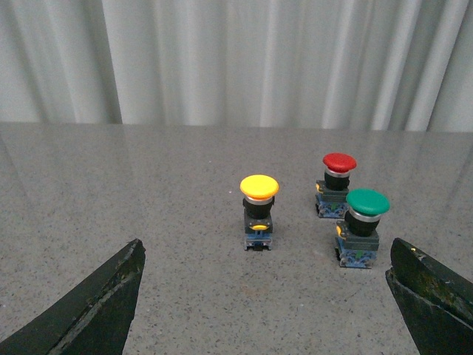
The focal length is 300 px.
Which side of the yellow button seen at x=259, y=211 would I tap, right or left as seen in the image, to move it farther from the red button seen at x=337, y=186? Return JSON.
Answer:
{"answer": "right"}
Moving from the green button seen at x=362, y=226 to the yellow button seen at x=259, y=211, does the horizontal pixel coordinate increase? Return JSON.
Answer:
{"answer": "no"}
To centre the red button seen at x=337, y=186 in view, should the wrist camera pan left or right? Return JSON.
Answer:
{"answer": "right"}
